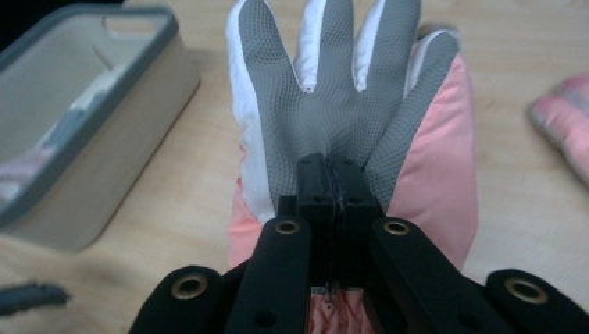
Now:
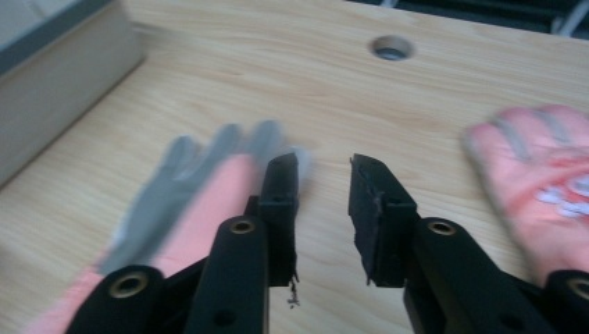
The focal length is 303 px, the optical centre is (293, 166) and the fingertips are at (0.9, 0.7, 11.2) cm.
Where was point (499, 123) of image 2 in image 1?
[562, 95]
